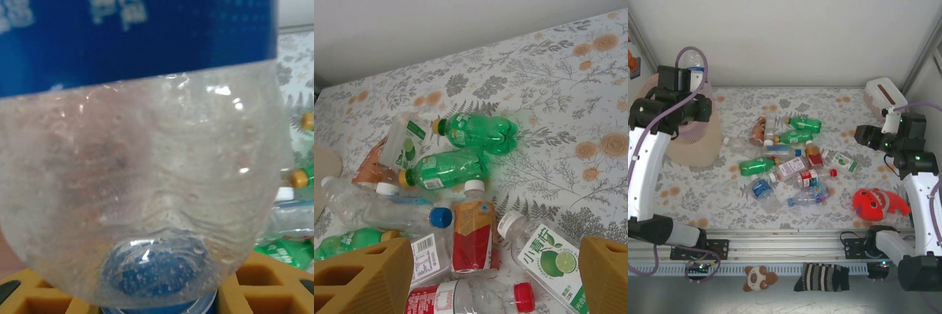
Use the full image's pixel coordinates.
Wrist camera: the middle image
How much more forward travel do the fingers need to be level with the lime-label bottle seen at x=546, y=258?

14.6 centimeters.

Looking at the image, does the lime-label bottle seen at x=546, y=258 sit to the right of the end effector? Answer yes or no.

Yes.

